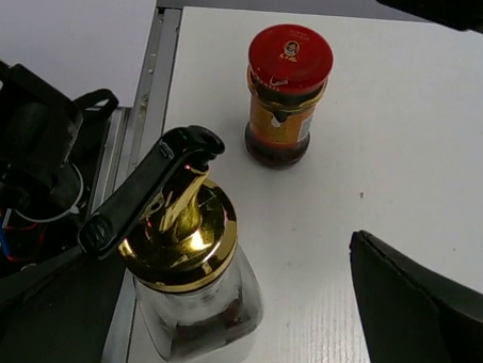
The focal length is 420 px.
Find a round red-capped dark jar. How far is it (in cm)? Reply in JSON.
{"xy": [289, 56], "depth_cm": 31.8}
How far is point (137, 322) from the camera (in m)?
0.36
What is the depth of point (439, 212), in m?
0.42
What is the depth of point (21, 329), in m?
0.08
